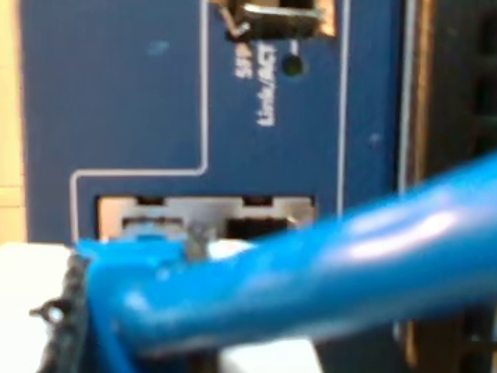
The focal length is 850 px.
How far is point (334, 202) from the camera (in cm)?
9.7
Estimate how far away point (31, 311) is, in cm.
9.1
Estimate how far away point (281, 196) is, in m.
0.10
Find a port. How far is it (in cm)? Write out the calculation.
Pixel: (234, 217)
Endpoints: (98, 217), (313, 217)
Size in pixels = 313 - 98 = 215 px
Physical size ~ 2.6 cm
Depth = focal length * physical size / size in pixels = 850 * 2.6 / 215 = 10.3 cm
